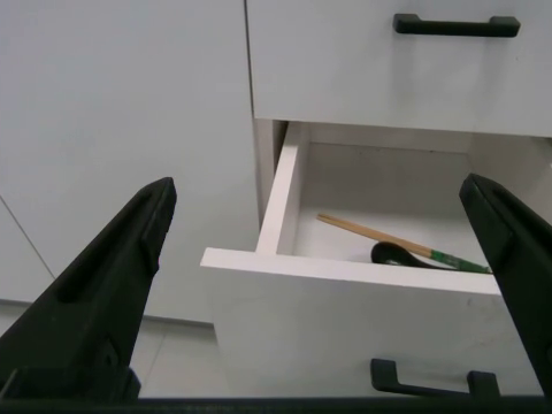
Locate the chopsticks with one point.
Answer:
(399,243)

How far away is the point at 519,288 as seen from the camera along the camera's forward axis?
0.319ft

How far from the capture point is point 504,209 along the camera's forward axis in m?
0.108

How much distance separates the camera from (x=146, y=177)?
499 mm

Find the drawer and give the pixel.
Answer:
(353,276)

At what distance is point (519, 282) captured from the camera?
0.320 feet

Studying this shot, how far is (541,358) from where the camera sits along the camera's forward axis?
88mm
